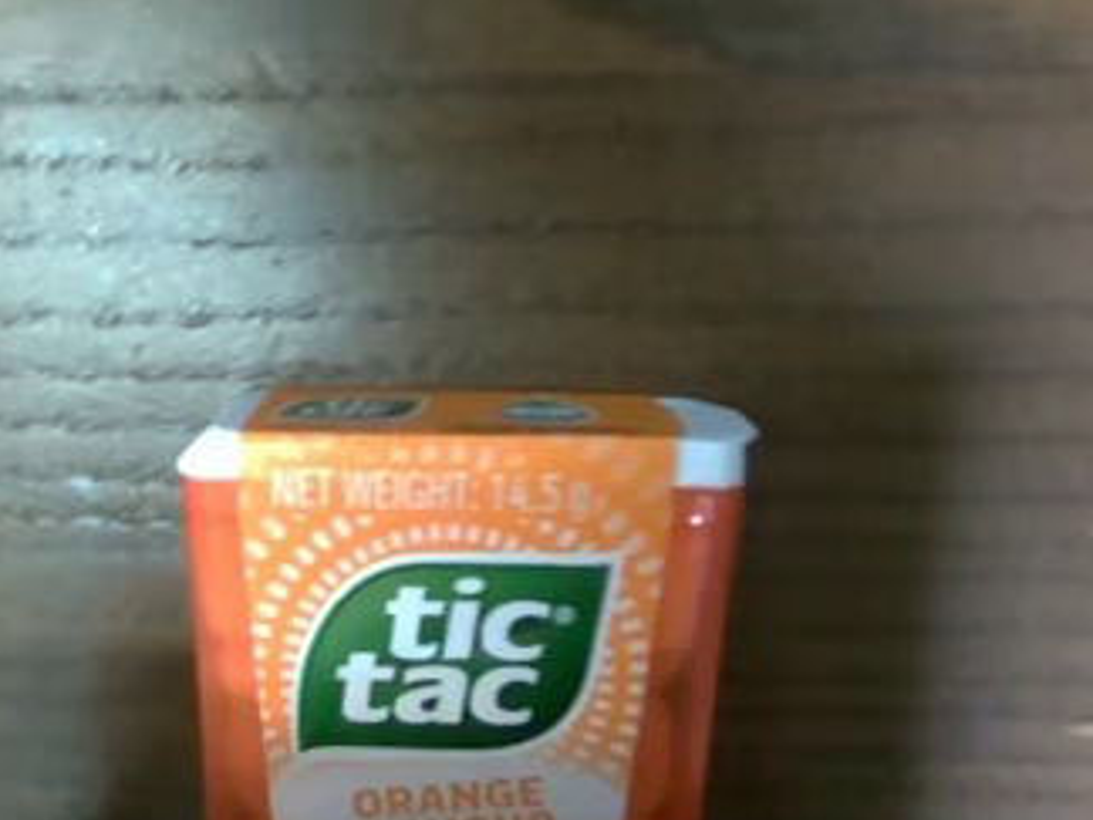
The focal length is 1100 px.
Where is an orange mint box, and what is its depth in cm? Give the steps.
Position in the image: (460, 541)
Edges: (204, 745), (706, 745)
Apparent span = 706 - 204 = 502 px
Physical span ~ 3.6 cm
Depth = focal length * physical span / apparent span = 1100 * 3.6 / 502 = 7.9 cm
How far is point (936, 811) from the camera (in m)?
0.093
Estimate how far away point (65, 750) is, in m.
0.089
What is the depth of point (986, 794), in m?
0.093
